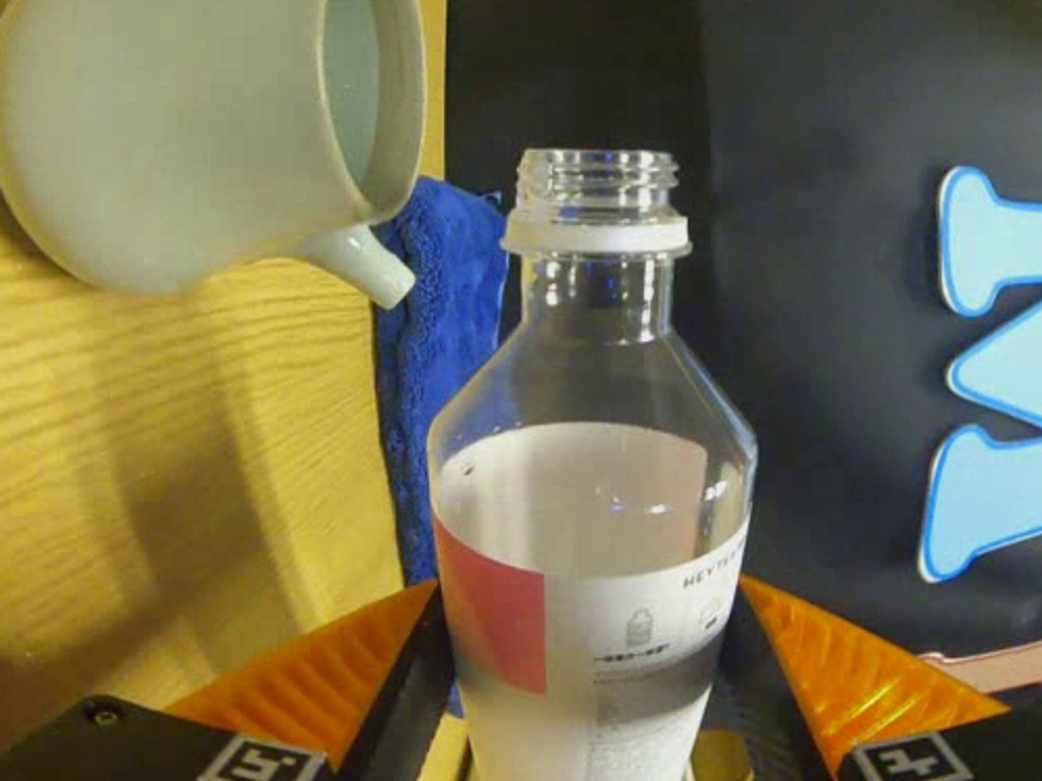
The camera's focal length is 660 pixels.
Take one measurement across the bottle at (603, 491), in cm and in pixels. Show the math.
Real size ≈ 4.9 cm
Endpoints: (432, 491), (749, 491)
Size in the image = 749 − 432 = 317 px
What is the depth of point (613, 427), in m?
0.093
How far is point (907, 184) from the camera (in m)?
0.419
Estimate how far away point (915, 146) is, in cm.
41.5
